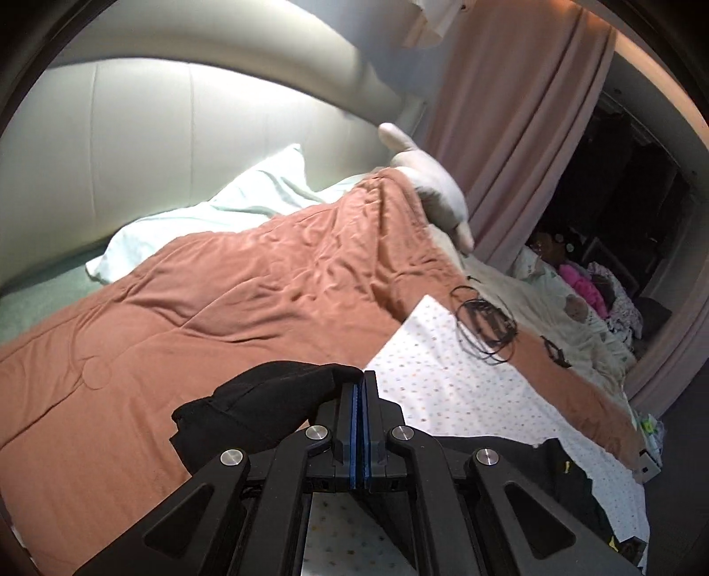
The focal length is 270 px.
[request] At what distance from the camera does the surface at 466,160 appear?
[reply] Roughly 114.2 cm from the viewpoint.
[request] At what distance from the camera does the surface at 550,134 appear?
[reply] Roughly 85.2 cm from the viewpoint.
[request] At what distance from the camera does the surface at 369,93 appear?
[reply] Roughly 82.1 cm from the viewpoint.
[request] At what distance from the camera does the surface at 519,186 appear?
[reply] Roughly 105.2 cm from the viewpoint.
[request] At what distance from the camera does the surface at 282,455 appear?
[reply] Roughly 6.7 cm from the viewpoint.
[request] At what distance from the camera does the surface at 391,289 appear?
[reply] Roughly 58.8 cm from the viewpoint.
